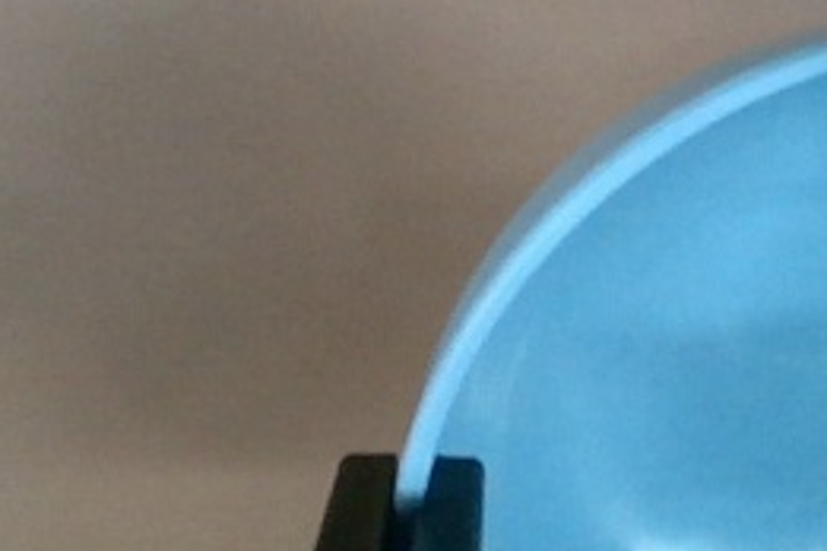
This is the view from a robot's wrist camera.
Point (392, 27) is 0.0 centimeters above the table.
